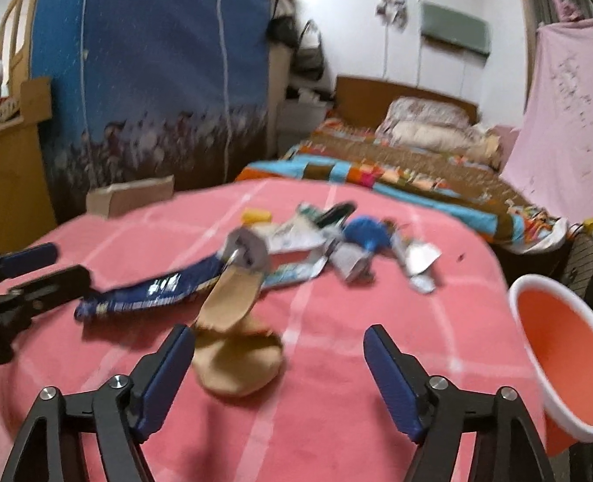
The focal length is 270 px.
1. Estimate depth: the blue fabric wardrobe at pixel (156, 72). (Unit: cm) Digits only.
74.2
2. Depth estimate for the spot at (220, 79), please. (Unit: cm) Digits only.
112.5
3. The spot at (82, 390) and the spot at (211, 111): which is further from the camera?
spot at (211, 111)
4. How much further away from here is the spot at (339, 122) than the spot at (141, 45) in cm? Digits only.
155.7
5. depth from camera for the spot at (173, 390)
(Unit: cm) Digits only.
7.9
